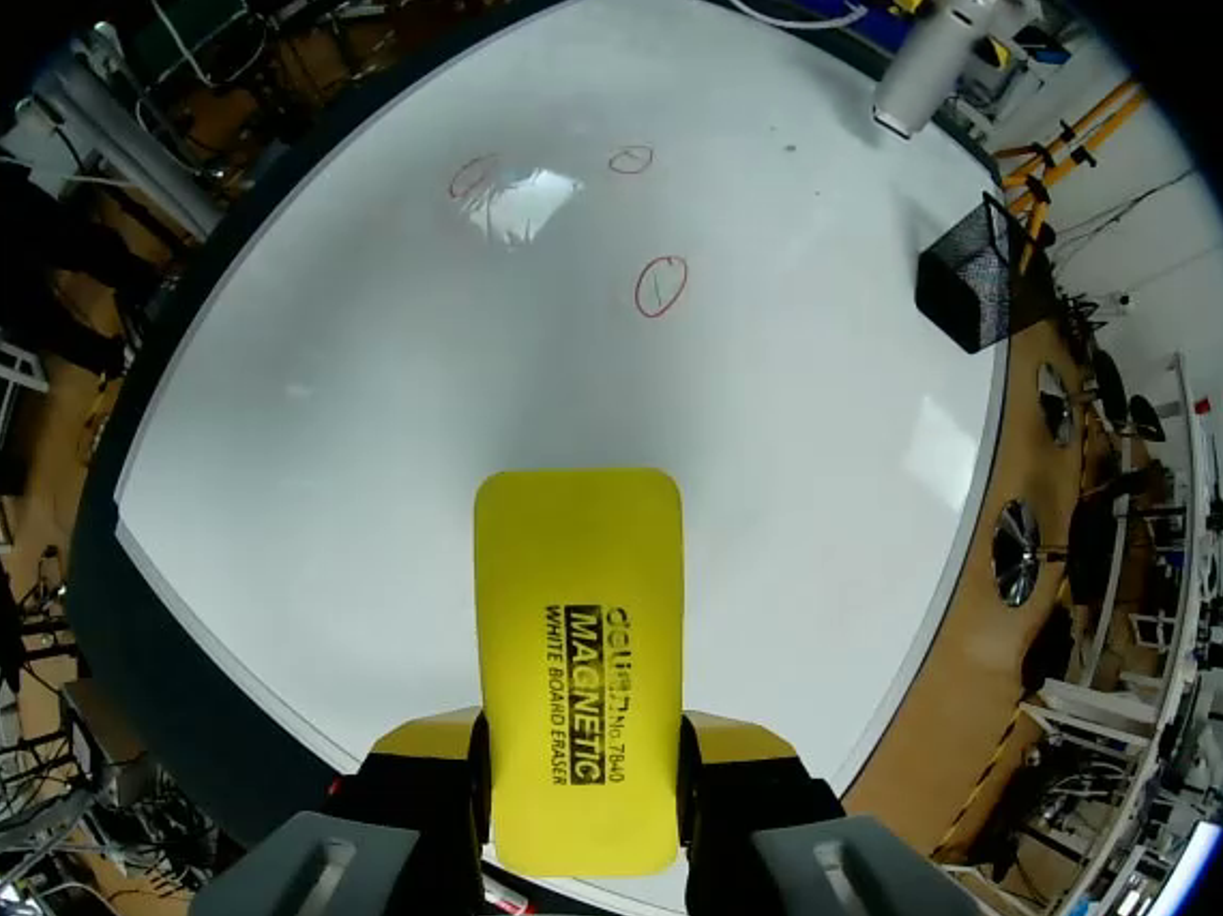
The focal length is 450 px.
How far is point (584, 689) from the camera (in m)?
0.09
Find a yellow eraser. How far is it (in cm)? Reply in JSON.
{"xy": [576, 548], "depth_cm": 9.4}
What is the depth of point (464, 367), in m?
0.23
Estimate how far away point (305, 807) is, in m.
0.22
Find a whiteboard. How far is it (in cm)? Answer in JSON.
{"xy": [627, 237], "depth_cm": 24.1}
